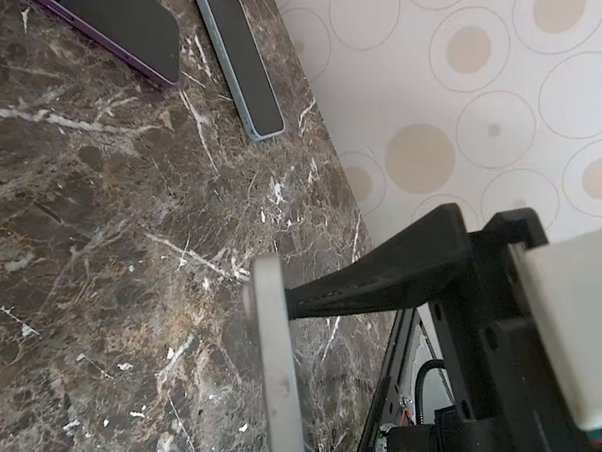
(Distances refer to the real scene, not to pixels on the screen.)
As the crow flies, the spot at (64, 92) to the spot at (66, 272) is 10.8 centimeters.
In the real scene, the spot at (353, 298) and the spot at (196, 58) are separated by 30.8 centimeters, point to point.
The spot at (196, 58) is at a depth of 40.5 centimeters.
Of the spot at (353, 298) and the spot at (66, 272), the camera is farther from the spot at (66, 272).
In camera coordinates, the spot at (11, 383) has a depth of 20.4 centimeters.
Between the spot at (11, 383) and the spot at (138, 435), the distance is 7.8 centimeters.
